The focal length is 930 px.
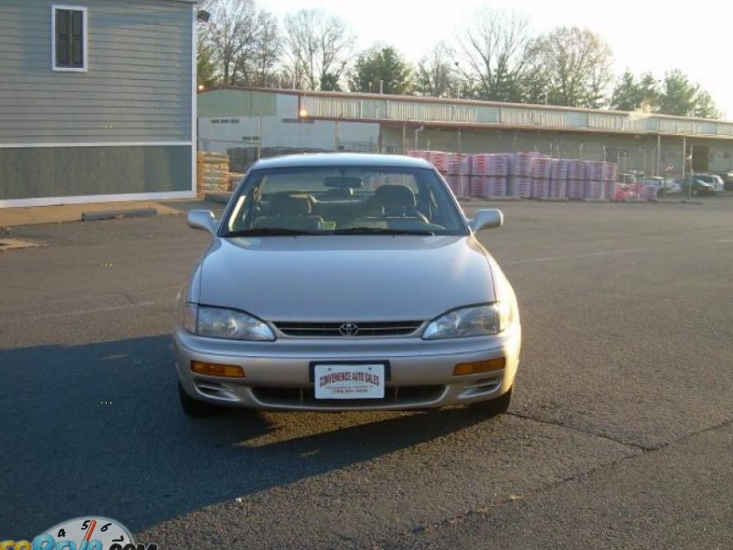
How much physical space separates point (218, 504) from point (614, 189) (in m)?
36.8

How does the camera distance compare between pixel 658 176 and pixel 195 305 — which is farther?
pixel 658 176

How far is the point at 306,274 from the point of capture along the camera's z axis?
4947mm

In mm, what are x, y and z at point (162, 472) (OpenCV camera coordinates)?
(-976, 943, 4423)

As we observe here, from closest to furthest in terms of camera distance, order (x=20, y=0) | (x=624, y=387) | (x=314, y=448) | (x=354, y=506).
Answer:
(x=354, y=506) → (x=314, y=448) → (x=624, y=387) → (x=20, y=0)

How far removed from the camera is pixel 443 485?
4279 millimetres

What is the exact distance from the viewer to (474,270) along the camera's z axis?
509 cm

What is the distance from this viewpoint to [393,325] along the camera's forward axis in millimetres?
4592

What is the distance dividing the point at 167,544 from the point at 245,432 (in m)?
1.45

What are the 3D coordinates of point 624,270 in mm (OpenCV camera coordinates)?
(3314, -53, 11950)

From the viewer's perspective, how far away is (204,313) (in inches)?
188

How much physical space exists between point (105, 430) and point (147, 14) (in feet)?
59.7

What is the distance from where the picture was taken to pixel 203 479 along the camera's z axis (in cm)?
433

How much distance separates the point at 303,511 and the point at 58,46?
18563 mm

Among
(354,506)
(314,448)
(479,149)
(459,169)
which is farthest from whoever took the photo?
(479,149)

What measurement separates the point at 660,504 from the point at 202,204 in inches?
720

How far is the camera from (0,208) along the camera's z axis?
63.8 feet

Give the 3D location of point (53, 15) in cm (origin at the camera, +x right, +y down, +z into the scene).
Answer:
(-679, -564, 2004)

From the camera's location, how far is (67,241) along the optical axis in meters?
15.3

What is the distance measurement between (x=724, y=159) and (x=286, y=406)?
70.7 metres

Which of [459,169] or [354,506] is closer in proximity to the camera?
[354,506]

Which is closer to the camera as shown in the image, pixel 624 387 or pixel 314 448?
pixel 314 448

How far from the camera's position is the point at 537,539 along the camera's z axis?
12.1ft
